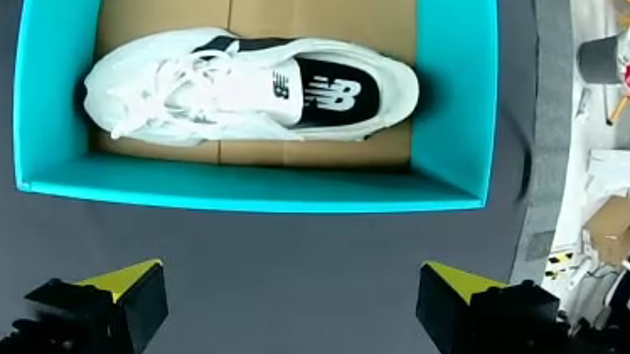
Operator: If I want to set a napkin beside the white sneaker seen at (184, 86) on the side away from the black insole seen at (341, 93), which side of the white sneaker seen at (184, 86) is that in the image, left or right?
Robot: Left
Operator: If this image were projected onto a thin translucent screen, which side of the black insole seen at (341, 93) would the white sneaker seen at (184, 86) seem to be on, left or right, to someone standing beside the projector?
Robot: Left
